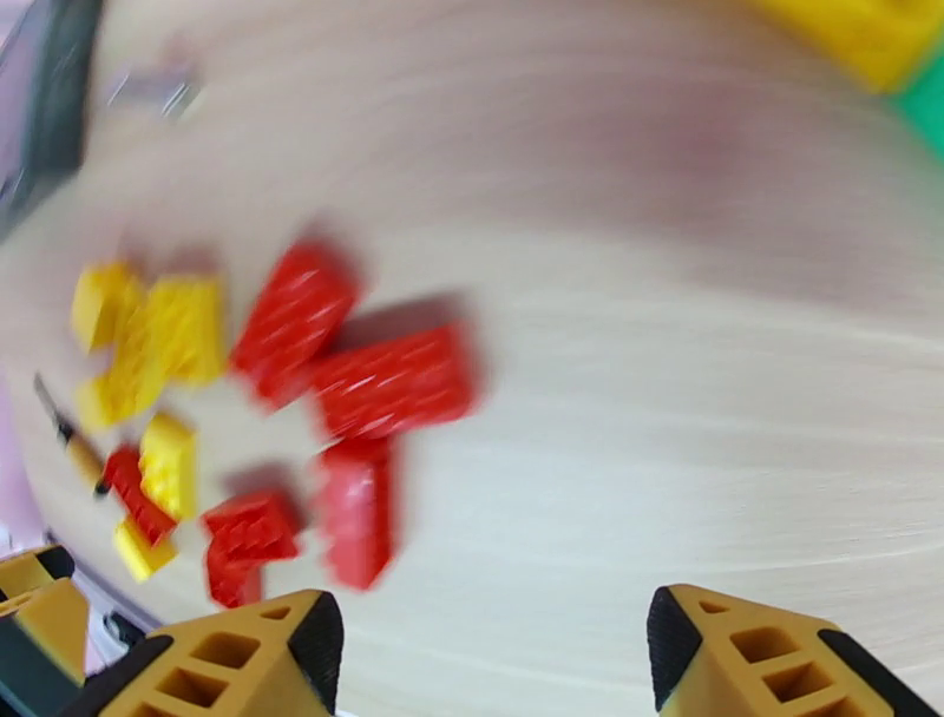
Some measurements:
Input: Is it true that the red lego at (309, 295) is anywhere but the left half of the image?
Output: no
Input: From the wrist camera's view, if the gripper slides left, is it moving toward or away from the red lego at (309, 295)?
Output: toward
